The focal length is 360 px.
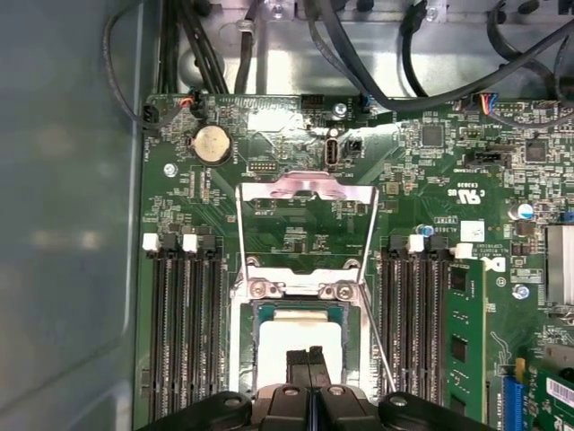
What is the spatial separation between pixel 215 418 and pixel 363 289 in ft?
0.384

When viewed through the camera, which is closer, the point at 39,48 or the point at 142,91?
the point at 39,48

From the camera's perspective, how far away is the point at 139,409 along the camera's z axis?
0.628 feet

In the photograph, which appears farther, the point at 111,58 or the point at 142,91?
the point at 142,91

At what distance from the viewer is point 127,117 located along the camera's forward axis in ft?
0.612

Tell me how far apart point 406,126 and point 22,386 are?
20.5cm

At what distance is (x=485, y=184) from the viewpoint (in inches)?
7.74

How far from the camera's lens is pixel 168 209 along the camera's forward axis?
198mm

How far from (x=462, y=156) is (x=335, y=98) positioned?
0.255 ft

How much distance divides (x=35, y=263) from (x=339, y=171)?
0.145m

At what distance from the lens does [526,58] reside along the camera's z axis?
7.13 inches

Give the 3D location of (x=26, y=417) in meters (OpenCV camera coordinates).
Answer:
(-0.087, 0.067, 0.118)

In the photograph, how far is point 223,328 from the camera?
193 mm

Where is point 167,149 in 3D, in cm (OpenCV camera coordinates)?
(-6.6, -3.9, 20.0)

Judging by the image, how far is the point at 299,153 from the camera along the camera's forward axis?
0.199 m

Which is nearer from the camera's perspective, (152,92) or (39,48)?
(39,48)

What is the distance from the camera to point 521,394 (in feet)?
0.593
